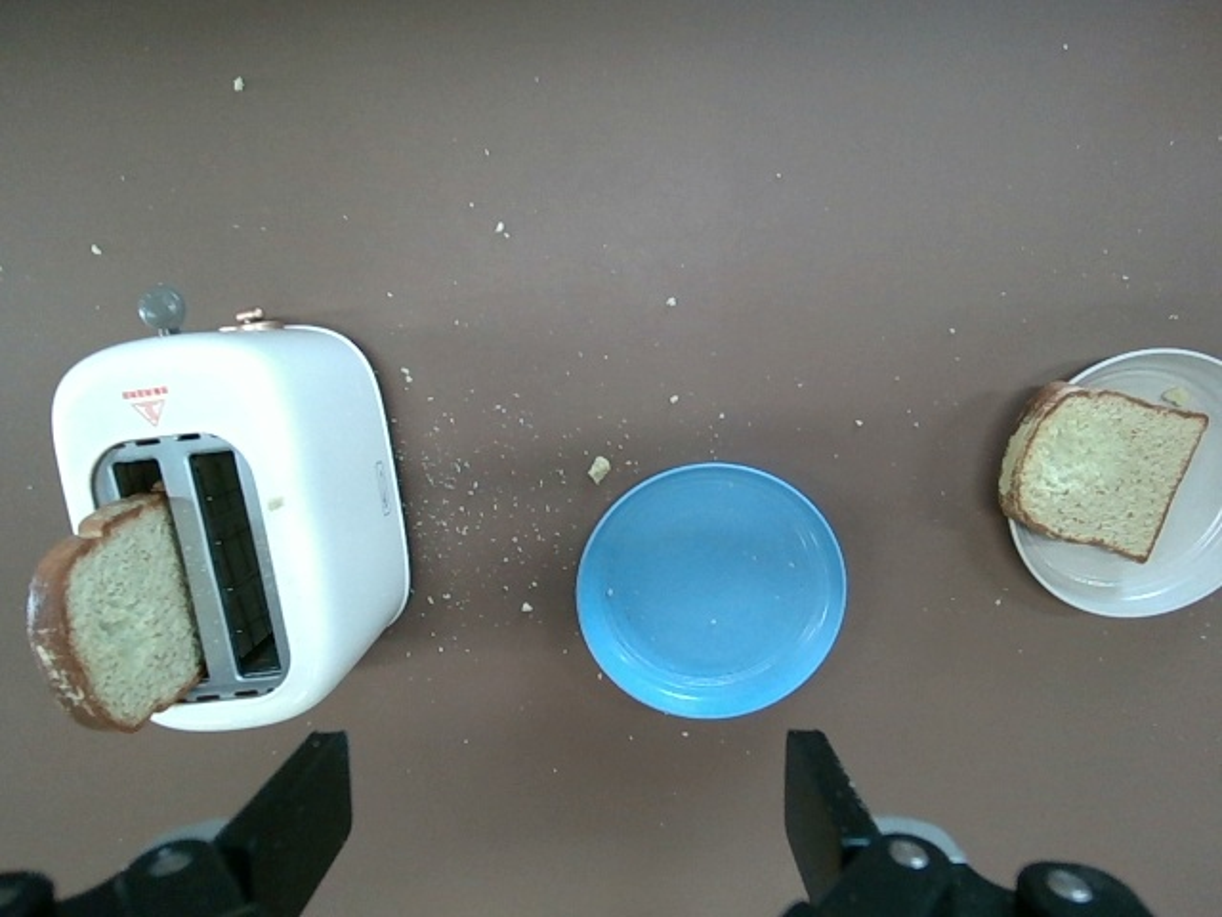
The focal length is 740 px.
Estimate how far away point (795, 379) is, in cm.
53.7
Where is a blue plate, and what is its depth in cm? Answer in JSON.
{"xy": [711, 574], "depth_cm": 55.8}
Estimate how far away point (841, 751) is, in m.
0.59
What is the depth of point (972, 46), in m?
0.49
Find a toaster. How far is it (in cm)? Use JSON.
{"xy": [252, 419], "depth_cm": 38.1}
